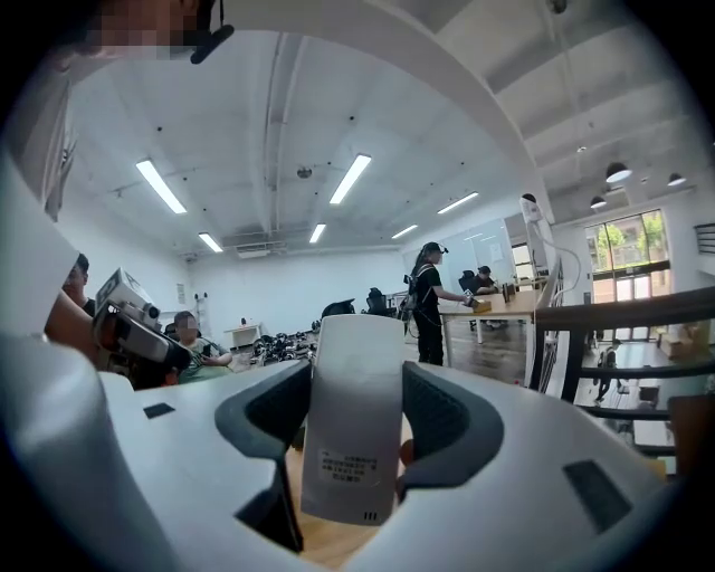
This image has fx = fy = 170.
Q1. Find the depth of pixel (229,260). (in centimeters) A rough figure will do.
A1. About 462 centimeters from the camera.

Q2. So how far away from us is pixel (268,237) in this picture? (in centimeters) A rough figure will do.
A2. The camera is 467 centimeters from pixel (268,237).

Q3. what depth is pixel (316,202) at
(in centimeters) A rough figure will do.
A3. I'd say 415 centimeters.

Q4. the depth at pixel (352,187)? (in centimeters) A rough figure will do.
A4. About 381 centimeters from the camera.

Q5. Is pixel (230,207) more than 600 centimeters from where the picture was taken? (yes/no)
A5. No

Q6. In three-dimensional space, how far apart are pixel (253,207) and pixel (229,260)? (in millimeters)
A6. They're about 2388 millimeters apart.

